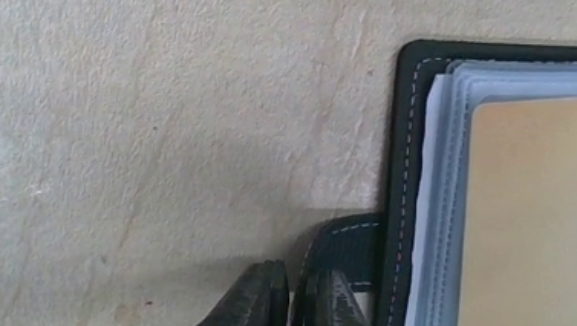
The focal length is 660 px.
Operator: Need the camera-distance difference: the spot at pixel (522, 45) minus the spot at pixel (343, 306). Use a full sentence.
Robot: Relative to the camera, the spot at pixel (522, 45) is deeper than the spot at pixel (343, 306) by 0.037 m.
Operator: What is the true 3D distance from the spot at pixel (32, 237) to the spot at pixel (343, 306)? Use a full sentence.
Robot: The spot at pixel (343, 306) lies at a distance from the spot at pixel (32, 237) of about 0.077 m.
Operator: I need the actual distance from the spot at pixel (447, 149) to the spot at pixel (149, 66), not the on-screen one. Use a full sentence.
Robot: The distance from the spot at pixel (447, 149) to the spot at pixel (149, 66) is 0.067 m.
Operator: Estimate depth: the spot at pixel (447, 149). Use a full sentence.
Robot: Measured from the camera, the spot at pixel (447, 149) is 0.146 m away.
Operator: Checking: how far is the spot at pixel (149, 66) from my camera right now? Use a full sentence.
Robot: The spot at pixel (149, 66) is at a depth of 0.141 m.
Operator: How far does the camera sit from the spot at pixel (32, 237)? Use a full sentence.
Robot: The spot at pixel (32, 237) sits 0.150 m from the camera.
